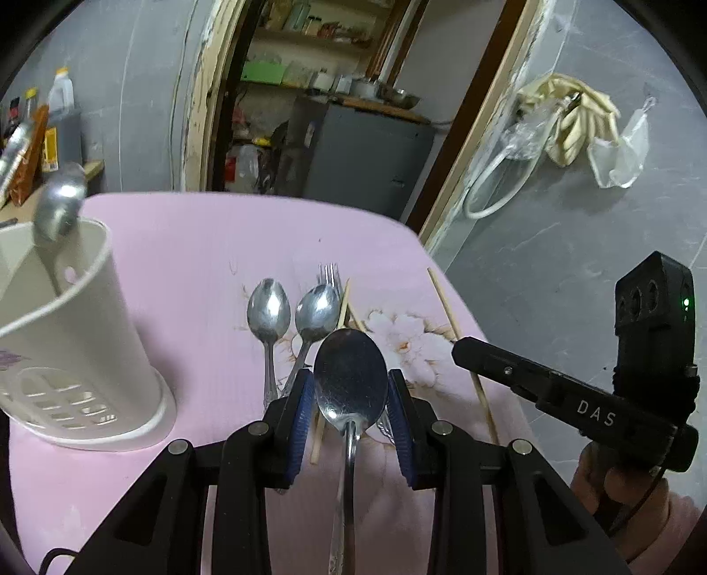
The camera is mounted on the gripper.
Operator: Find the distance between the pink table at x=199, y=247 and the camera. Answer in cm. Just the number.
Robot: 24.1
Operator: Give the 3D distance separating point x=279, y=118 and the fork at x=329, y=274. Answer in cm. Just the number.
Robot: 174.1
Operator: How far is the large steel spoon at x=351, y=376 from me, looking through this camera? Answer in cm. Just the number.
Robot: 11.6
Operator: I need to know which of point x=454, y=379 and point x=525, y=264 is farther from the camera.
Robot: point x=525, y=264
